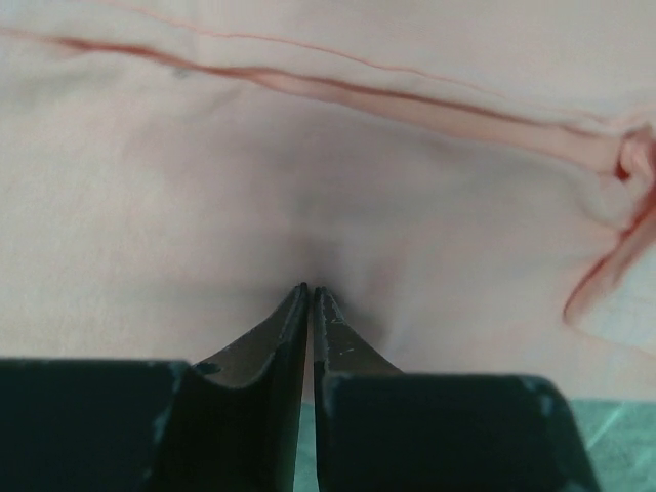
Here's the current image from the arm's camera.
The spot at <97, 299> has a depth from the camera of 140 millimeters.
The spot at <355, 181> has a depth from the camera of 143 millimeters.
The spot at <132, 98> has a depth from the camera of 126 millimeters.
